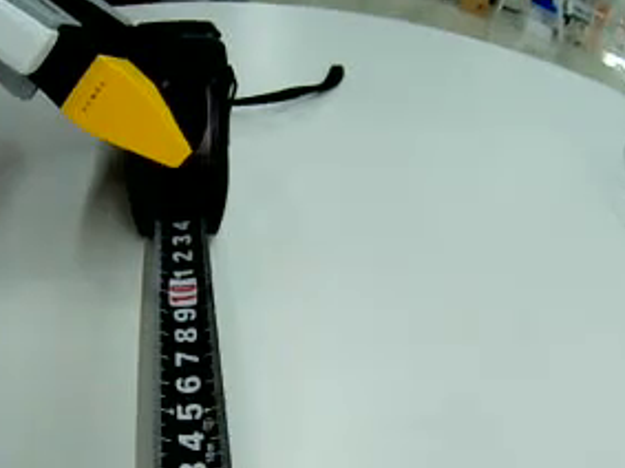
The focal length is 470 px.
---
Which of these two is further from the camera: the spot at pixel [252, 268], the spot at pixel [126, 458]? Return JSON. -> {"estimate": "spot at pixel [252, 268]"}
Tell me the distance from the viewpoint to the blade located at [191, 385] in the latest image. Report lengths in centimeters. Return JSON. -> {"estimate_cm": 12.6}
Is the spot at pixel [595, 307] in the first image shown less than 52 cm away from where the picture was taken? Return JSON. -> {"estimate": true}
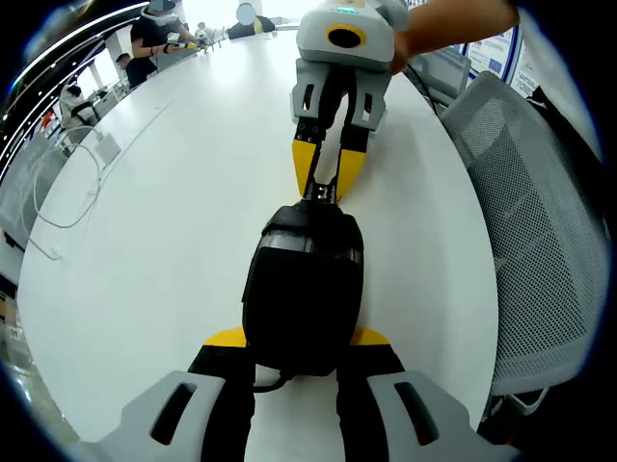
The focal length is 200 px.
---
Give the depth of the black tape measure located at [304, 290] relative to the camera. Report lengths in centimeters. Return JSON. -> {"estimate_cm": 6.4}
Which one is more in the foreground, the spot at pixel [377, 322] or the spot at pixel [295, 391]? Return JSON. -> {"estimate": "spot at pixel [295, 391]"}
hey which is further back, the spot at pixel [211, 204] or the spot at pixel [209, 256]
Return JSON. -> {"estimate": "spot at pixel [211, 204]"}
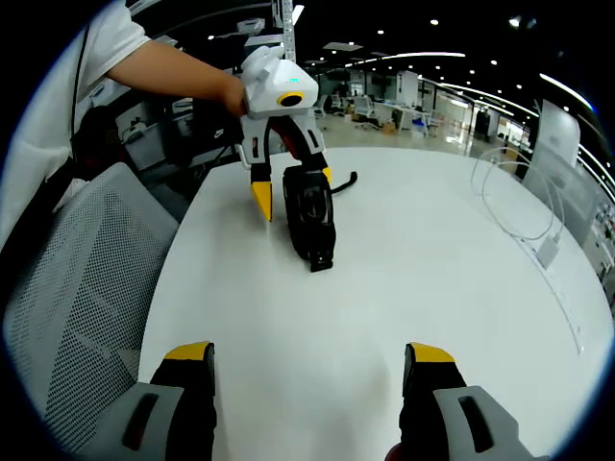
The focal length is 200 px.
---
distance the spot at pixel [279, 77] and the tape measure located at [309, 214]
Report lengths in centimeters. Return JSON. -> {"estimate_cm": 14.4}
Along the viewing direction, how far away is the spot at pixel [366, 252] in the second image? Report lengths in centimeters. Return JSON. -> {"estimate_cm": 16.4}
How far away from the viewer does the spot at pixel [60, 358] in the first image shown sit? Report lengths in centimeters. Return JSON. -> {"estimate_cm": 15.5}
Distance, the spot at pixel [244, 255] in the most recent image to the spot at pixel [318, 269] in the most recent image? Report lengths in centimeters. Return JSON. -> {"estimate_cm": 9.1}
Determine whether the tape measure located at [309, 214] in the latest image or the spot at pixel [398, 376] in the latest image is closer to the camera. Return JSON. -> {"estimate": "spot at pixel [398, 376] in the latest image"}
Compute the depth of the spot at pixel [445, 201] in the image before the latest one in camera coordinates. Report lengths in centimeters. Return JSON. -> {"estimate_cm": 18.8}
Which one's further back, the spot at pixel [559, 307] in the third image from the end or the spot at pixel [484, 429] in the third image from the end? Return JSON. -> {"estimate": "spot at pixel [559, 307] in the third image from the end"}
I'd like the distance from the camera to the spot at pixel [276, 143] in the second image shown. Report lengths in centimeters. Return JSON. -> {"estimate_cm": 22.8}
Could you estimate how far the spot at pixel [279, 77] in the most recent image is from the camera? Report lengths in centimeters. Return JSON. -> {"estimate_cm": 14.6}
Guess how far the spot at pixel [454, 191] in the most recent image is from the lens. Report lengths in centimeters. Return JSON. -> {"estimate_cm": 34.3}
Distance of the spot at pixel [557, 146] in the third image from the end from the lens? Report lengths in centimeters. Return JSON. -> {"estimate_cm": 38.1}
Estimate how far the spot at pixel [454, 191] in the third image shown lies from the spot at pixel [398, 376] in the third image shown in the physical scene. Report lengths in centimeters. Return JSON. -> {"estimate_cm": 38.7}
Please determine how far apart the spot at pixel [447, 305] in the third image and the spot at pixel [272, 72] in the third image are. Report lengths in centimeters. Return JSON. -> {"estimate_cm": 29.1}
